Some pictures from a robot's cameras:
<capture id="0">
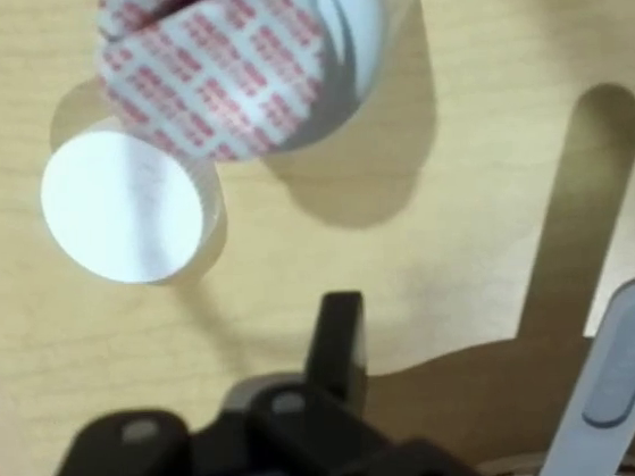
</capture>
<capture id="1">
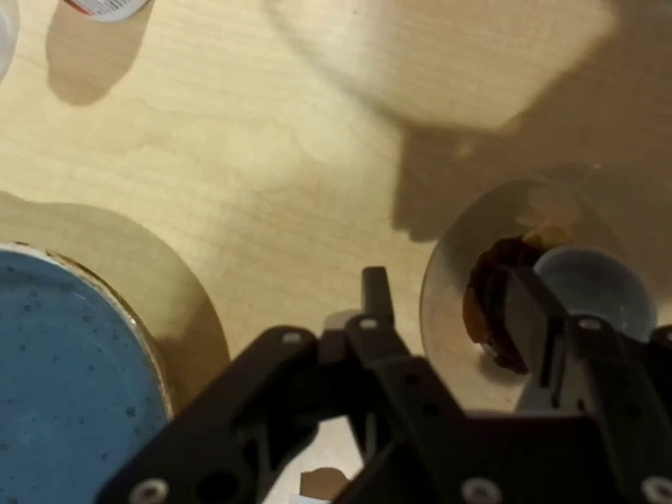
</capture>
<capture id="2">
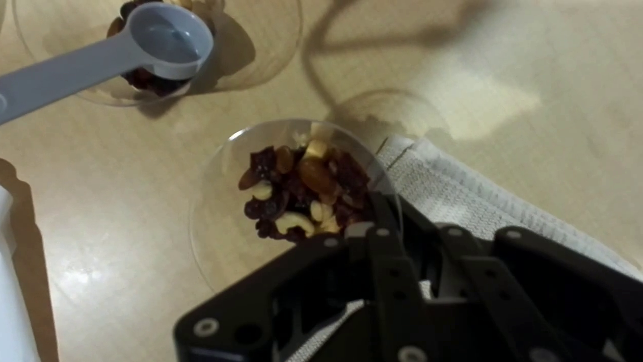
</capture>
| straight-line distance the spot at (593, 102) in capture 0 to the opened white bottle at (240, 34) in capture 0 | 11.4 cm |
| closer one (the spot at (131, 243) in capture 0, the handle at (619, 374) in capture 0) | the handle at (619, 374) in capture 0 |
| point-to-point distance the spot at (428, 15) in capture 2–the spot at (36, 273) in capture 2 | 30.1 cm |
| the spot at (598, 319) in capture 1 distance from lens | 12.9 cm |
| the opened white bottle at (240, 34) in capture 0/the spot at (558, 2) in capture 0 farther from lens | the spot at (558, 2) in capture 0 |
